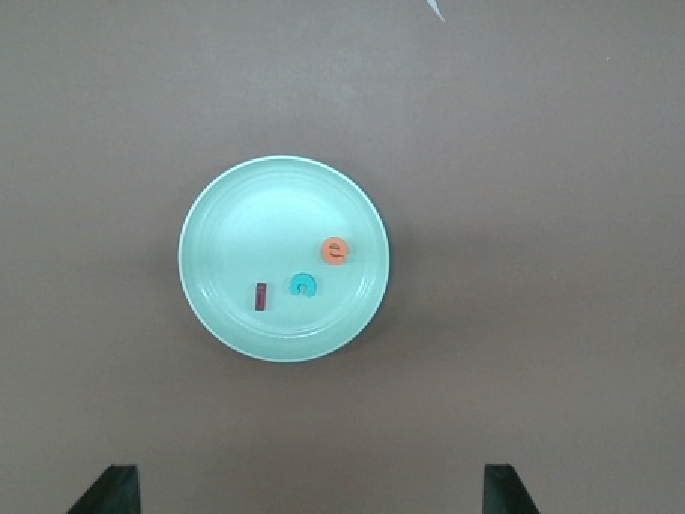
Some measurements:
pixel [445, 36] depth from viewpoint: 54.0 cm
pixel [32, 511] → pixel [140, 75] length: 46.8 cm
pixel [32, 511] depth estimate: 61.7 cm
